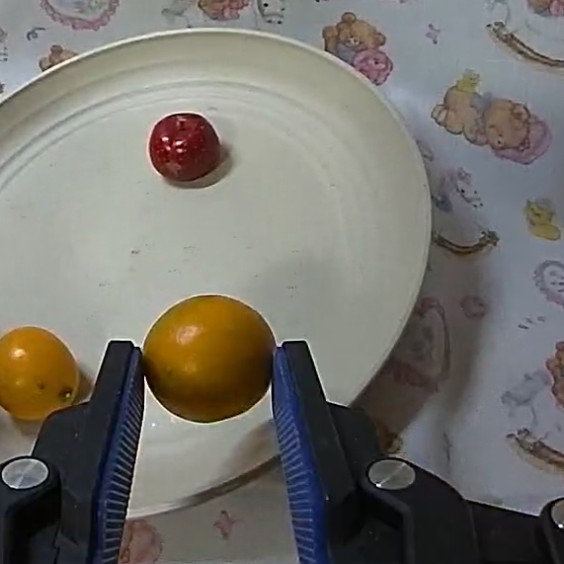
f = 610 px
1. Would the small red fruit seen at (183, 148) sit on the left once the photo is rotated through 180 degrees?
no
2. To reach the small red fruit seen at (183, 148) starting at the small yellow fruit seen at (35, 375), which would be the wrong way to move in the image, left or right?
left
